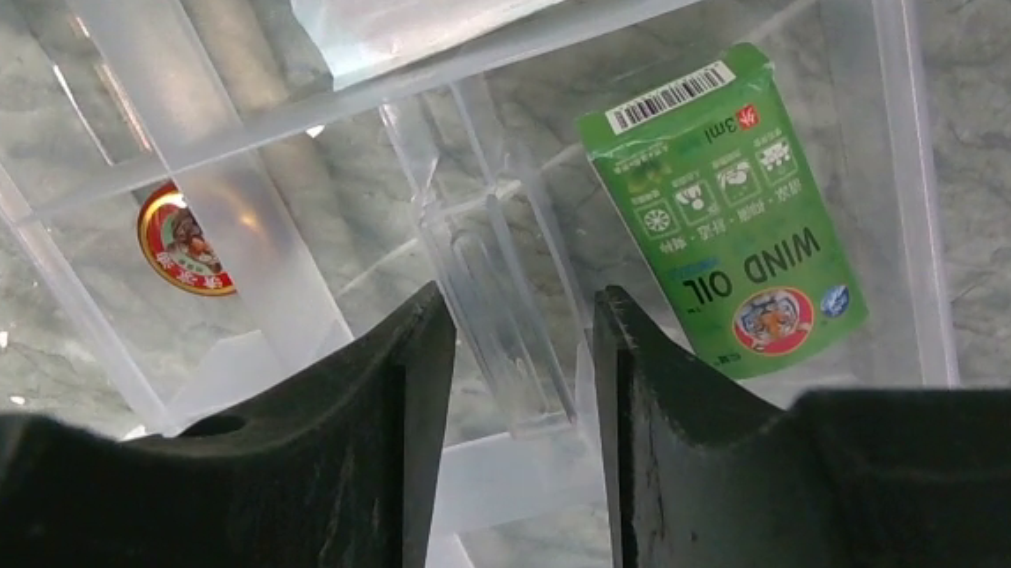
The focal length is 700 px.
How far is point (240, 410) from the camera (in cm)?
7.9
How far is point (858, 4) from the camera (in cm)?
12.9
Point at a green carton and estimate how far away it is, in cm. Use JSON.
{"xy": [701, 166], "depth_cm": 11.7}
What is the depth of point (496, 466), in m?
0.174
